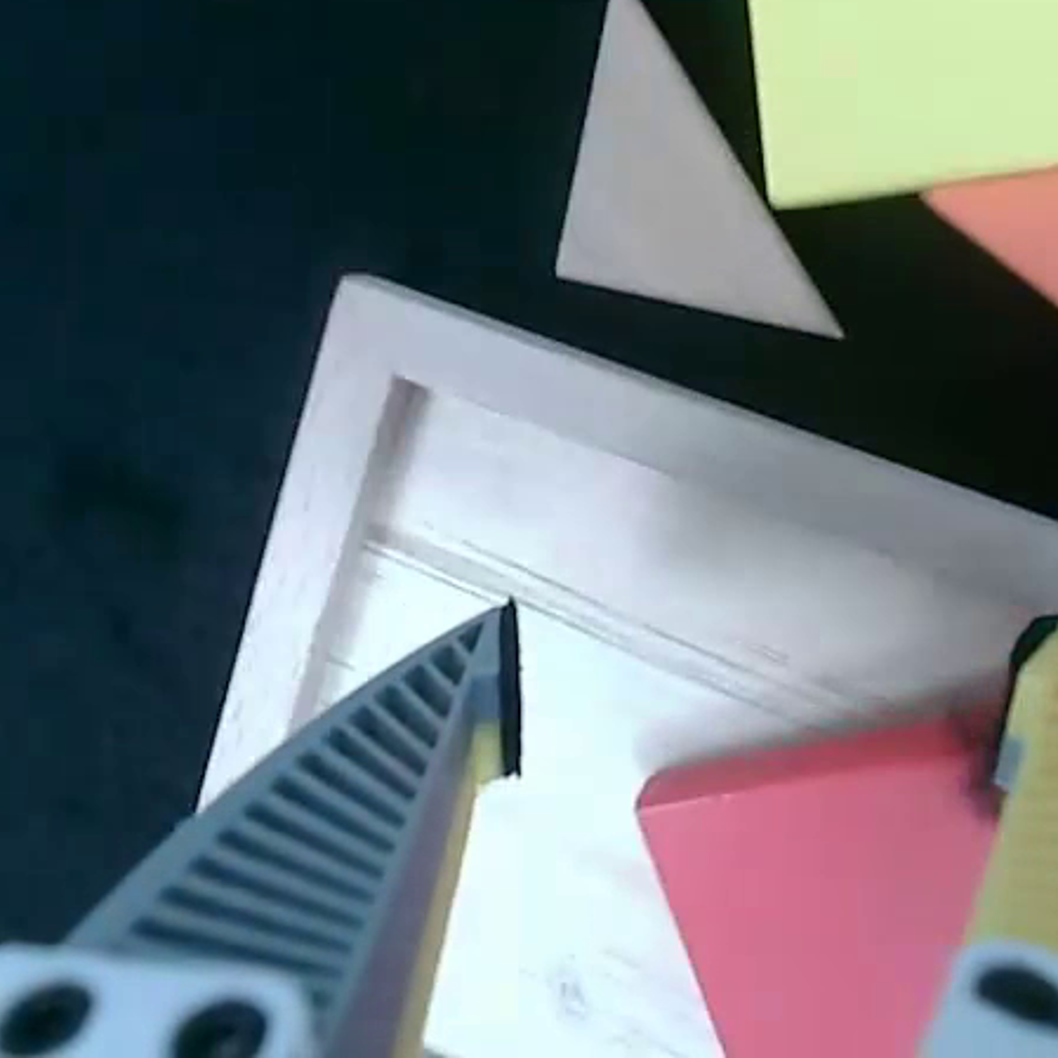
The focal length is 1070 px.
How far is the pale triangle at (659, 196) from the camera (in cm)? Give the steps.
True size ≈ 2.4 cm
Edges: (556, 260), (733, 151)
Size in the image = sqrt((733 - 556)^2 + (260 - 151)^2) = 208 px
Distance = focal length * true size / size in the image = 1070 * 2.4 / 208 = 12.3 cm
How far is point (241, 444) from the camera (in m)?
0.14
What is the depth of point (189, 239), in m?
0.14
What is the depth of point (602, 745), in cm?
13.9
